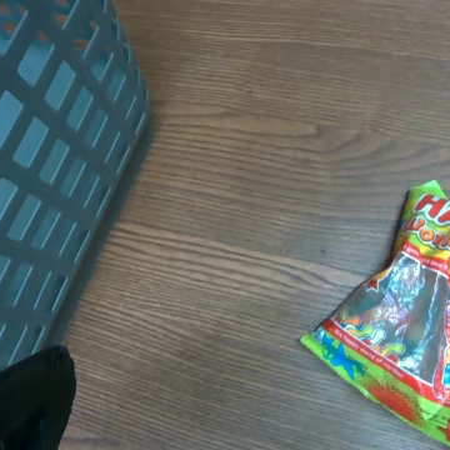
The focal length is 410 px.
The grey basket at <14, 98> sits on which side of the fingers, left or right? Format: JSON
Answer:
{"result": "left"}
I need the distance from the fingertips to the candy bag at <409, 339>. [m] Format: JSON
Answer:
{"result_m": 0.195}
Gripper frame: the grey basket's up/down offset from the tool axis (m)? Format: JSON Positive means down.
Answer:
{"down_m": -0.042}
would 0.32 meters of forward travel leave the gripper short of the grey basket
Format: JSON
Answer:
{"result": false}
